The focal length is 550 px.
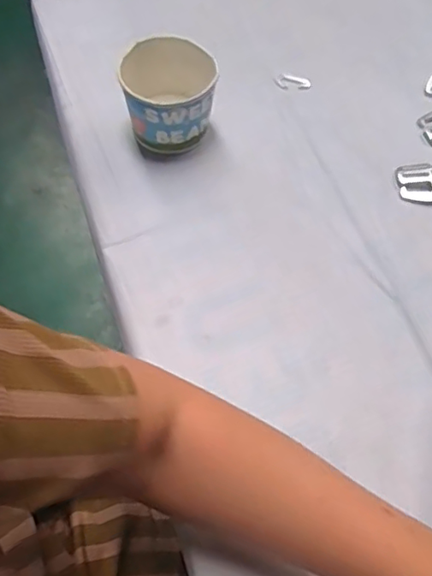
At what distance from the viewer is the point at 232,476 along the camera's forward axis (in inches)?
12.23

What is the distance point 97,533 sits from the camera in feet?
1.474

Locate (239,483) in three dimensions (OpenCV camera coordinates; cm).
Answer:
(1.3, 11.0, 31.0)

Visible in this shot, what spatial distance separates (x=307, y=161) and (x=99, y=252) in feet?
0.740

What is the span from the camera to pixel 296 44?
0.652 metres

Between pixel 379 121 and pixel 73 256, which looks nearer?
pixel 379 121

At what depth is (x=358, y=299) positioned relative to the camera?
48.5cm

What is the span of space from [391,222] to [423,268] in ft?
0.175

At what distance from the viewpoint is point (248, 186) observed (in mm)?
537

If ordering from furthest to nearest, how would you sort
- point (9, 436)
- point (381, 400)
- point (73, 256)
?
point (73, 256)
point (381, 400)
point (9, 436)

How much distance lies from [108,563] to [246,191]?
34.8 cm

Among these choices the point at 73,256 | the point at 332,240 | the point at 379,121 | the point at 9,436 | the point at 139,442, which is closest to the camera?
the point at 9,436

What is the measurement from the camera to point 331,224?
518 mm

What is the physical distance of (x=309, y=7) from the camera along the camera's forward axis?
68.5 centimetres

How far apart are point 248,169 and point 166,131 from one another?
8.8 centimetres

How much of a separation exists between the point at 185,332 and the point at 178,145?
0.647ft

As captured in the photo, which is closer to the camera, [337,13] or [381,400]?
[381,400]

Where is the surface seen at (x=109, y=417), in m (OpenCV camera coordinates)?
(-0.051, 0.062, 0.264)

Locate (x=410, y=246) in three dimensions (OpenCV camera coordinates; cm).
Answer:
(18.0, -3.9, 51.4)

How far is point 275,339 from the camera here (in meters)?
0.474

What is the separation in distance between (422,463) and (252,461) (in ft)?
0.587

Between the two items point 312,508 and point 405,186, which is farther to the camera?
point 405,186

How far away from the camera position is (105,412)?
0.262 meters
